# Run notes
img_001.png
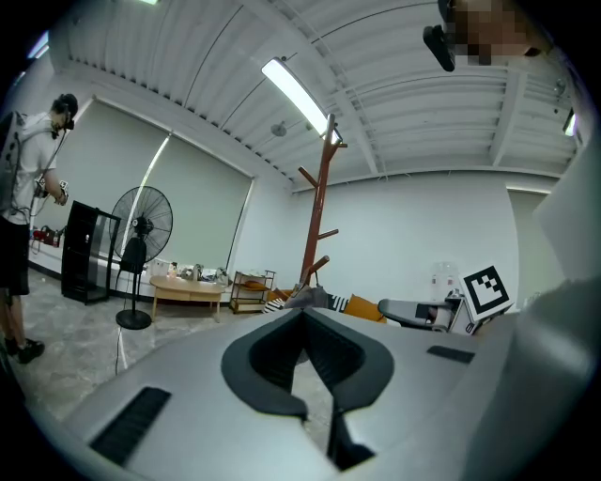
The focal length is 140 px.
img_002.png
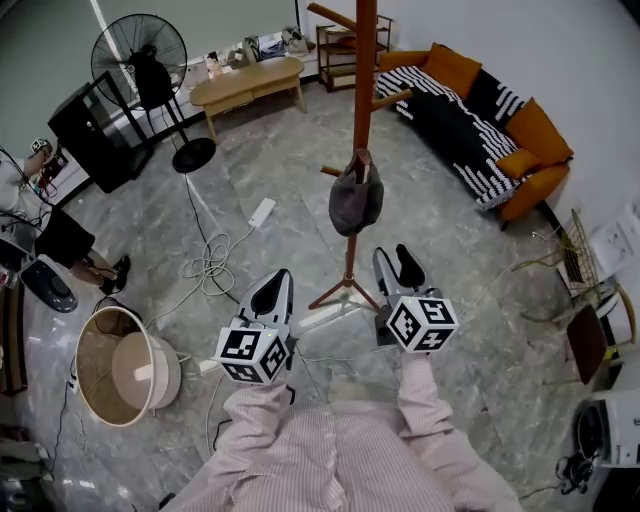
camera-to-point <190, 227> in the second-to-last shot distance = 1.91 m
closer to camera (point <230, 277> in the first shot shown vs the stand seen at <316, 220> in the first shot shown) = The stand seen at <316, 220> in the first shot shown
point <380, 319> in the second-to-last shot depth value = 1.51 m
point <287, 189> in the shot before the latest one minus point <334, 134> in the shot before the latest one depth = 1.79 m
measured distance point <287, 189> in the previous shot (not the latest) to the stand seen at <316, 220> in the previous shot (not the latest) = 2.96 m
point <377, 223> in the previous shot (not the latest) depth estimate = 2.01 m
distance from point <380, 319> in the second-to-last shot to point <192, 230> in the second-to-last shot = 3.00 m
